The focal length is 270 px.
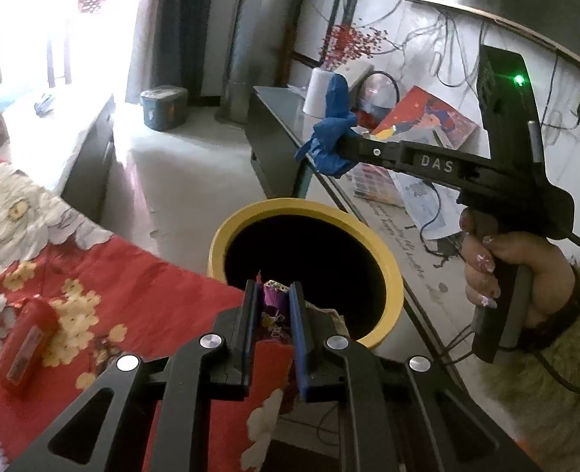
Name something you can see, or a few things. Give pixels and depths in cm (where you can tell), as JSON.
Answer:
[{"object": "red packet", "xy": [28, 348]}, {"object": "red flowered blanket", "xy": [12, 242]}, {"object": "yellow-rimmed bin", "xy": [382, 255], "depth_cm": 39.9}, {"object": "bag", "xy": [329, 141], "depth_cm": 20.3}, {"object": "purple wrapper", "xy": [274, 308]}]

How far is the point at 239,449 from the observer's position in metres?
0.14

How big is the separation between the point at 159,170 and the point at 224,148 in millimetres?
436

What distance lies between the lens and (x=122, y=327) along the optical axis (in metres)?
0.18

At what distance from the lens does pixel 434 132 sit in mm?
672

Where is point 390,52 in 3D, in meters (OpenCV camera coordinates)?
(0.403, -0.697, 0.813)

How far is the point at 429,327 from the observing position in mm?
419

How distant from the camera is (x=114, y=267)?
0.21 meters

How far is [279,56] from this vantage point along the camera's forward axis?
5.053ft

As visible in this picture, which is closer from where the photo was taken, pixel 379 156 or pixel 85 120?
pixel 379 156

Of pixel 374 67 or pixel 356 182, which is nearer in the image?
pixel 356 182

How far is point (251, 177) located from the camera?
4.462ft

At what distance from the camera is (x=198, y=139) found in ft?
5.06

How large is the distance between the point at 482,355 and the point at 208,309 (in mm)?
220

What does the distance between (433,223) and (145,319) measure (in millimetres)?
643

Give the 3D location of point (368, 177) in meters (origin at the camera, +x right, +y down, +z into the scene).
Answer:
(0.207, -0.151, 0.673)

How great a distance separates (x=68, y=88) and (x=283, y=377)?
1.66m

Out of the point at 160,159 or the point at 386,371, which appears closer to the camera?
the point at 386,371
